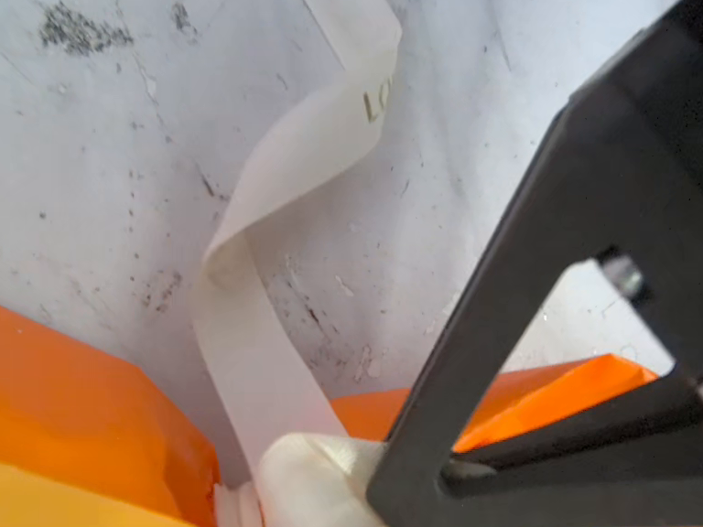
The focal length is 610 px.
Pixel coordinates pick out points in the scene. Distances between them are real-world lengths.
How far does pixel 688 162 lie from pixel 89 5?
7.81 inches

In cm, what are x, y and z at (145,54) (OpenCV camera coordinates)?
(-6.8, -6.4, 21.2)

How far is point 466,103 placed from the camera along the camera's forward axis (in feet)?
0.781

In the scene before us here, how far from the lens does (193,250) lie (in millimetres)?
201

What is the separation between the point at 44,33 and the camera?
206mm

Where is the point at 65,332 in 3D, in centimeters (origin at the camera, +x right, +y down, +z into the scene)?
(-8.4, 2.0, 18.7)

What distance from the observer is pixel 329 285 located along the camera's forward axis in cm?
20.9

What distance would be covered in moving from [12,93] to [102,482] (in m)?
0.142

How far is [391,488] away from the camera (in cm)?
11.2

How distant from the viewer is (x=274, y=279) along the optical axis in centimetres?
20.5

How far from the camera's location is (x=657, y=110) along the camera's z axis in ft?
0.241

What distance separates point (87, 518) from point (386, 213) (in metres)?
0.145

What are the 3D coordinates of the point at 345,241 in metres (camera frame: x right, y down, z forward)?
(-0.002, -0.006, 0.214)

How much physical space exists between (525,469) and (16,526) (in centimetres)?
8.1

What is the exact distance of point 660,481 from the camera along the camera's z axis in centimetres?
9.0

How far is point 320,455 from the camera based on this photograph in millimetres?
122
